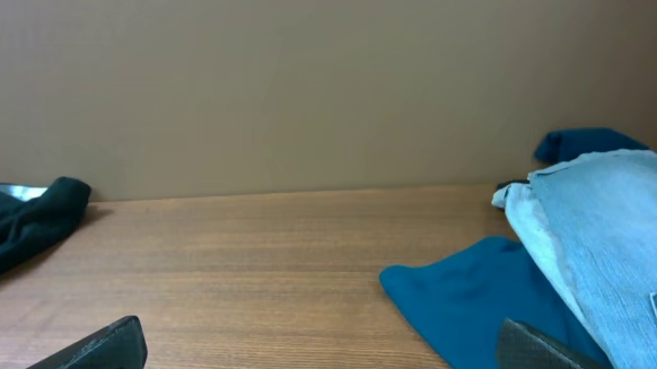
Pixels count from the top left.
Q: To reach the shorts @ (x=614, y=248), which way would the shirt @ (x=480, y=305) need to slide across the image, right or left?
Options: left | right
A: right
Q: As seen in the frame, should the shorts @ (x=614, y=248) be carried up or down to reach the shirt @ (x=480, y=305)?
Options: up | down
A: down
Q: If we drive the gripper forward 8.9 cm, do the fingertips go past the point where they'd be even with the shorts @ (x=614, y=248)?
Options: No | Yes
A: No
